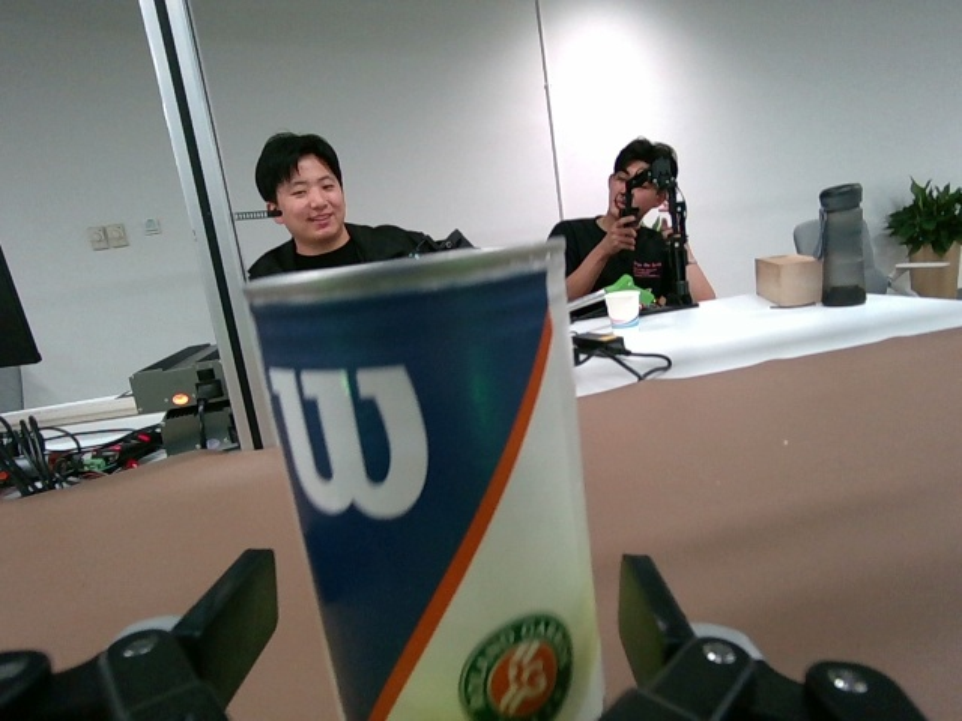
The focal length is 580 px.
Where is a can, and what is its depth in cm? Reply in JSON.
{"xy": [418, 376], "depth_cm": 10.9}
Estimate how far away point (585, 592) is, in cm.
14.1
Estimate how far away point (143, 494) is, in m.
0.608
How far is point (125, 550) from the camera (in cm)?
48.5
